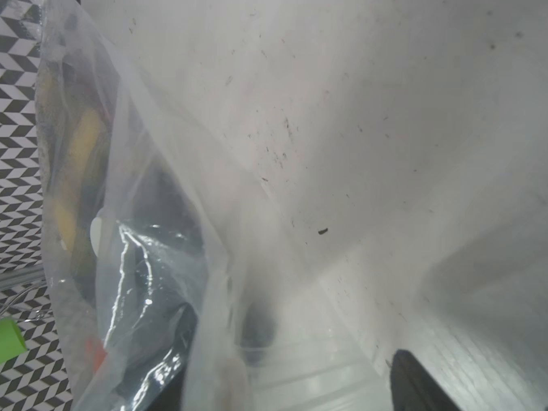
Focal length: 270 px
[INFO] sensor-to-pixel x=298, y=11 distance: 111 mm
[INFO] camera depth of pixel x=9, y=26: 338 mm
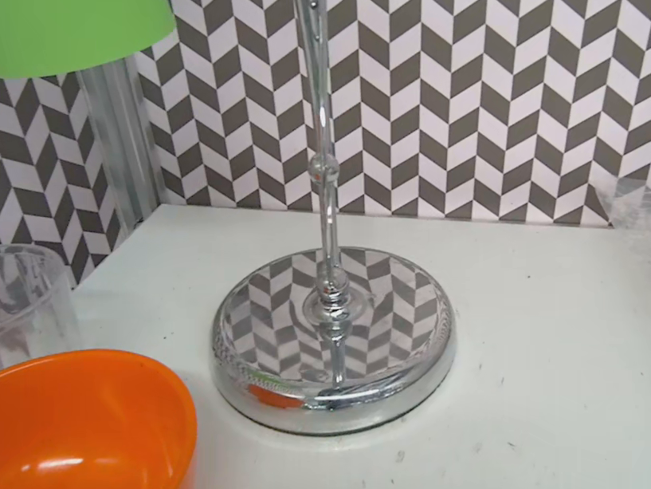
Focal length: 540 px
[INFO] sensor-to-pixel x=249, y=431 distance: 304 mm
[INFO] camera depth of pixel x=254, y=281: 390 mm
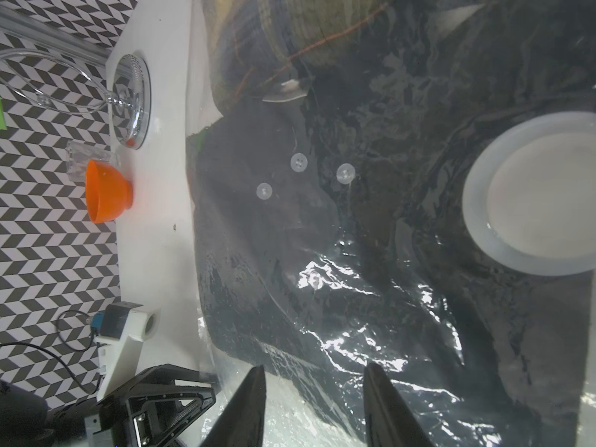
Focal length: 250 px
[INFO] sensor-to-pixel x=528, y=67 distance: 109 mm
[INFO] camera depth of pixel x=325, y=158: 139 mm
